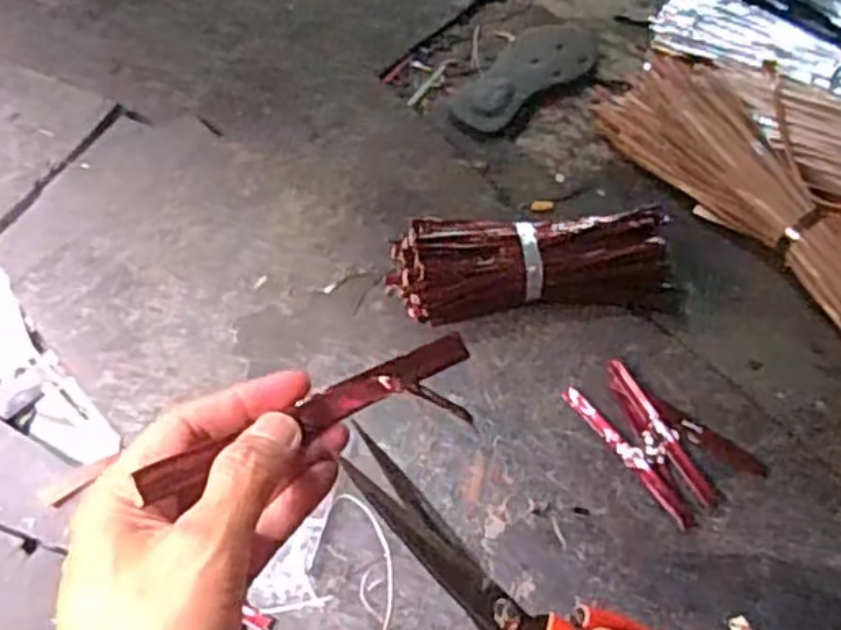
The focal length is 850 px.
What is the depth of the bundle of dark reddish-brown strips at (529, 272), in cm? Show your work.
Edge pixels: (386, 279), (670, 267)
Actual size ≈ 26.4 cm
Size in pixels = √((670 - 386)² + (279 - 267)²) = 284 px
Distance from the camera = focal length · actual size / size in pixels = 850 · 26.4 / 284 = 79.0 cm
